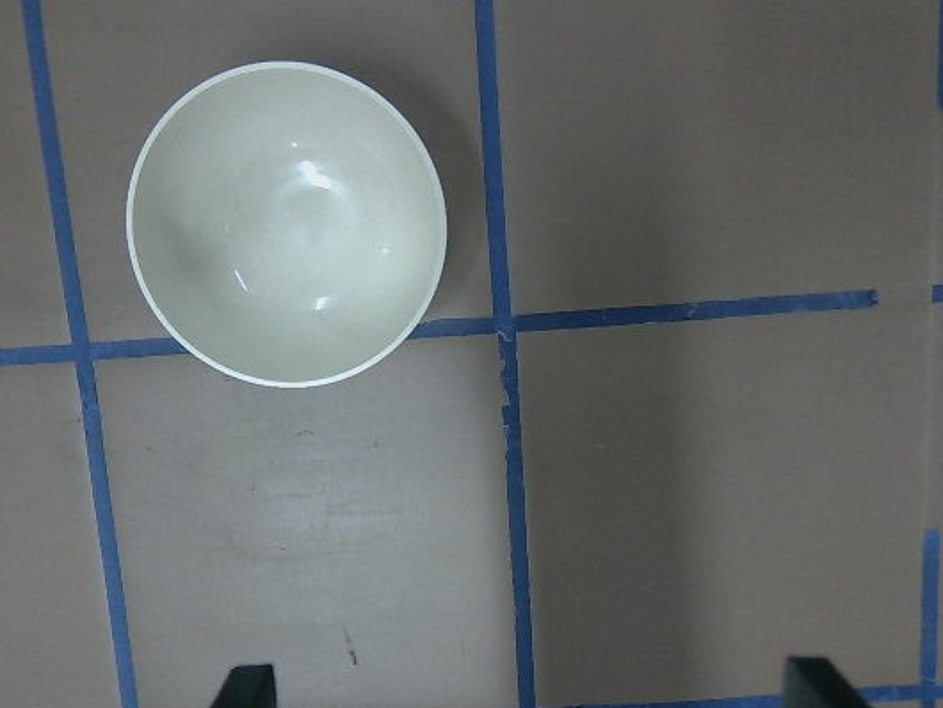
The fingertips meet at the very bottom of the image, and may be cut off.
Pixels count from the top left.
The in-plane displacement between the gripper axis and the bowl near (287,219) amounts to 11 cm left and 12 cm up.
